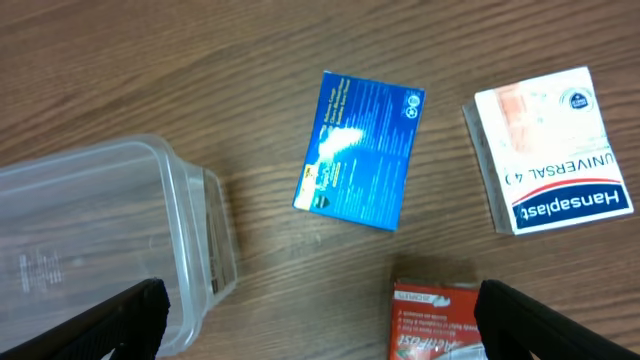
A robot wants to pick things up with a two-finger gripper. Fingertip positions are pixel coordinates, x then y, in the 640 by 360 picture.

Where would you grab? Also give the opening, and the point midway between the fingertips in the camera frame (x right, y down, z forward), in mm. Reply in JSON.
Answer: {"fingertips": [[307, 142], [412, 164]], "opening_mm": 90, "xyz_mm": [35, -21, 273]}

